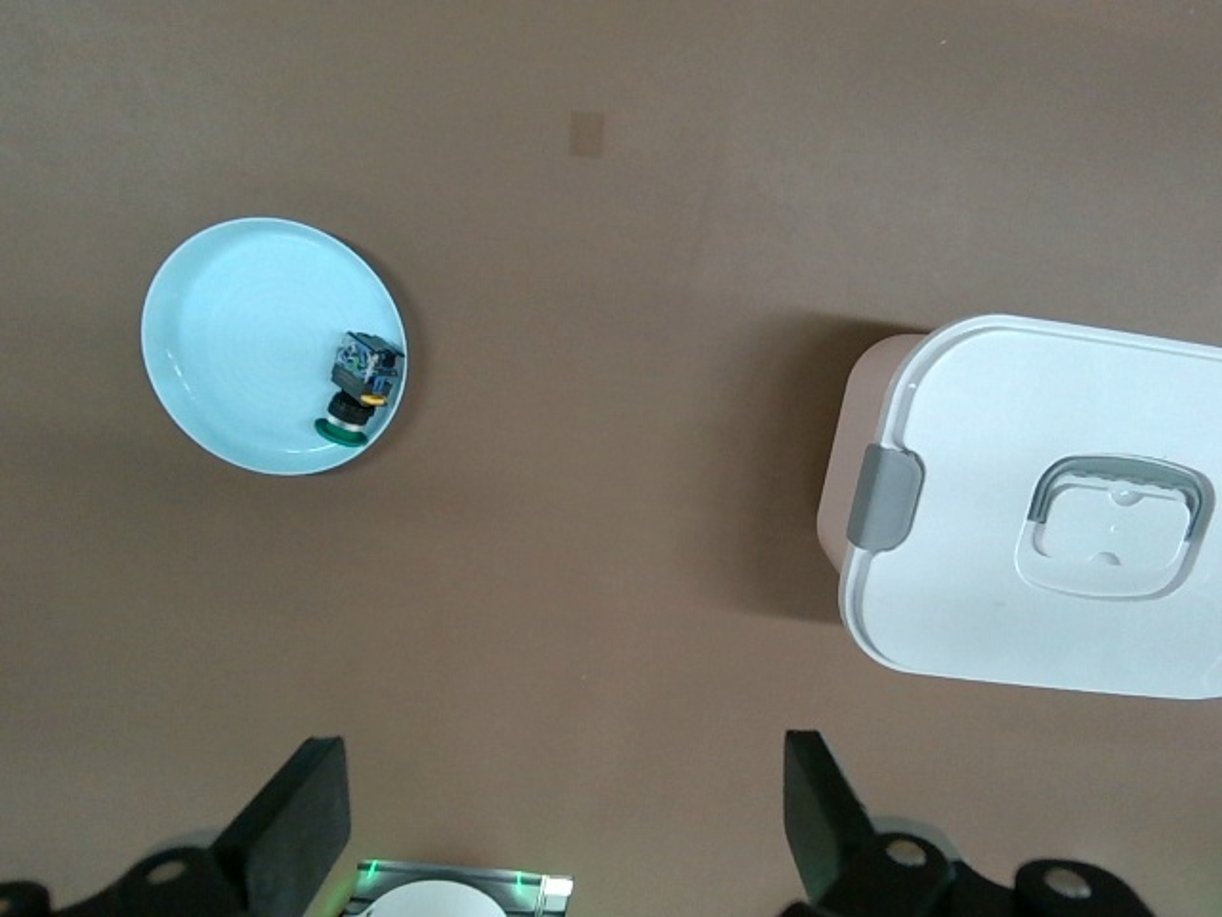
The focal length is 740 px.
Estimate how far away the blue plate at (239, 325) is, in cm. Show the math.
Real span ≈ 18.3 cm
Edge pixels: (216, 454), (318, 232)
Apparent span = √((318 - 216)² + (454 - 232)²) = 244 px
Depth = focal length × real span / apparent span = 740 × 18.3 / 244 = 55.5 cm
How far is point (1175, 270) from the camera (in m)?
0.59
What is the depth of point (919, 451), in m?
0.44
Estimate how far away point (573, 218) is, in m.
0.54
